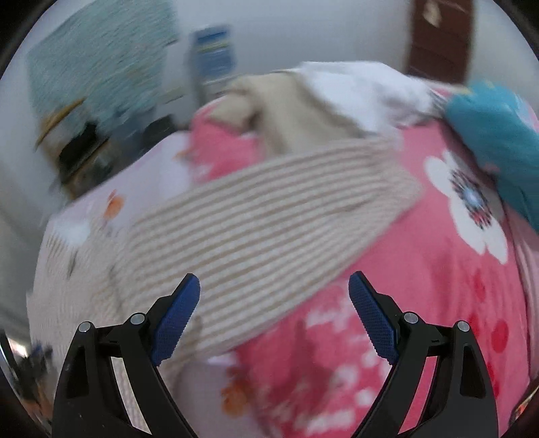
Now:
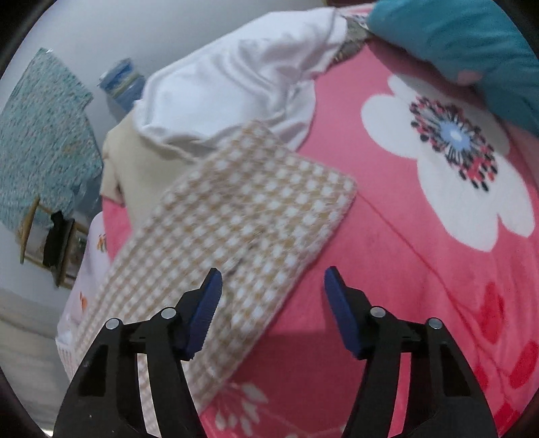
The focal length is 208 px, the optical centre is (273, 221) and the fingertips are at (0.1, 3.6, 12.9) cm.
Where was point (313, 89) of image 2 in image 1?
[400, 135]
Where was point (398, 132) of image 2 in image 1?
[442, 181]
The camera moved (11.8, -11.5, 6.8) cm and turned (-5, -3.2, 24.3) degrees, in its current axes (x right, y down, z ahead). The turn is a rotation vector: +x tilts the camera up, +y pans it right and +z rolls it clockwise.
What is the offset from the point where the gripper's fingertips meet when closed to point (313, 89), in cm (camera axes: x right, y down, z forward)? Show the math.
Match in image 1: (400, 135)
Lens distortion: too large to triangulate
Estimated depth: about 21.8 cm
Right of the camera: about 4.9 cm
Down from the camera: about -16.4 cm
Offset = (right, down, depth) - fingertips = (4.9, -16.4, 21.8) - (0.1, 3.6, 12.9) = (4.8, -20.0, 8.9) cm
Between the fingers? no
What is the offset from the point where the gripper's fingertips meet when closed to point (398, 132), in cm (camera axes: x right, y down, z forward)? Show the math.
Match in image 1: (442, 181)
Lens distortion: too large to triangulate
Estimated depth: about 16.7 cm
Right of the camera: about 12.4 cm
Down from the camera: about -8.9 cm
Offset = (right, down, depth) - fingertips = (12.4, -8.9, 16.7) - (0.1, 3.6, 12.9) = (12.3, -12.5, 3.8) cm
Between the fingers? no
